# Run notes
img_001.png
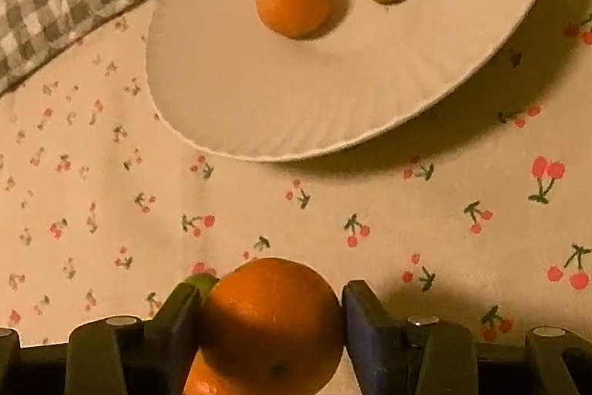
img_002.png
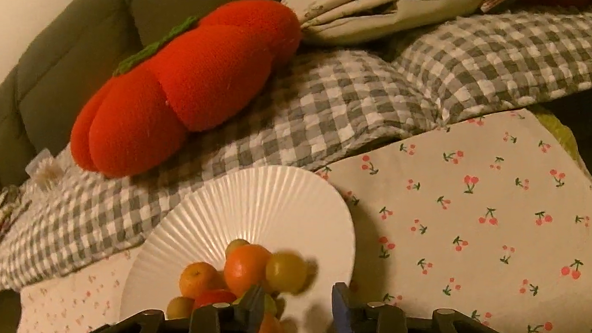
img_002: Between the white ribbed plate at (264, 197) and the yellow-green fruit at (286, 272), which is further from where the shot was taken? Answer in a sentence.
Of the two, the yellow-green fruit at (286, 272) and the white ribbed plate at (264, 197), the farther is the white ribbed plate.

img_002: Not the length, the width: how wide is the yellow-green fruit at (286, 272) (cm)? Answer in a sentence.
To grasp the yellow-green fruit at (286, 272), the gripper must open about 2.9cm.

